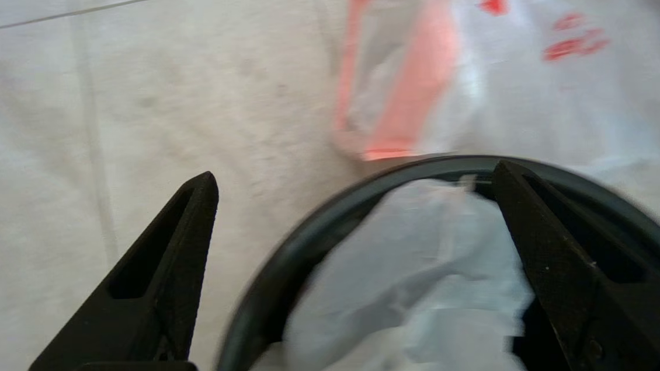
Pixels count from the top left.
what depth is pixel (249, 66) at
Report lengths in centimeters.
Approximately 54.0 cm

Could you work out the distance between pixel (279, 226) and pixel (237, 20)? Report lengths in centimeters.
Approximately 30.5 cm

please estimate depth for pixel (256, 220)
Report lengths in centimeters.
Approximately 50.0 cm

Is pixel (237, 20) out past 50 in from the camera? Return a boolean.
False

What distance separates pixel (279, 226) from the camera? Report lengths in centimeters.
Approximately 49.9 cm

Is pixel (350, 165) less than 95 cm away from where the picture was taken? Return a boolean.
True

